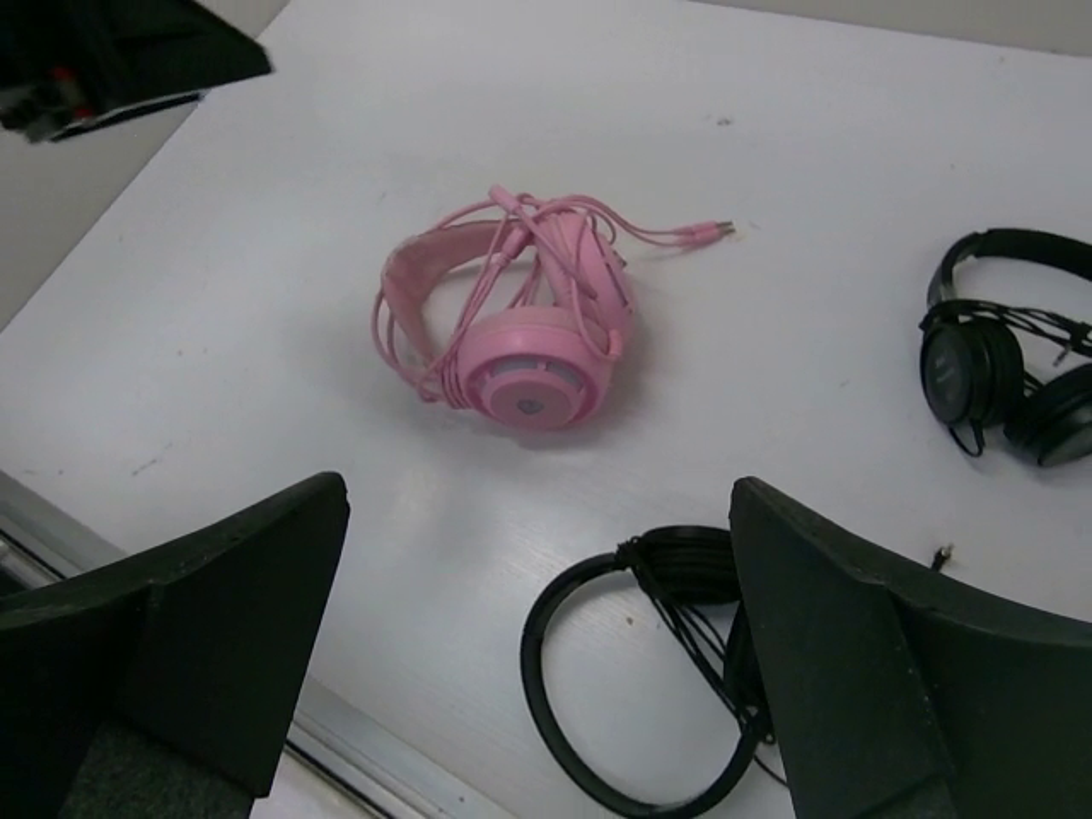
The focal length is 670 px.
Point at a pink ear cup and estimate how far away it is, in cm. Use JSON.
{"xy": [529, 371], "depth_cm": 41.9}
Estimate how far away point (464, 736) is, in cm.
41.8
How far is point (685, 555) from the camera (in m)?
0.38
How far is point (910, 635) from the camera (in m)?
0.07
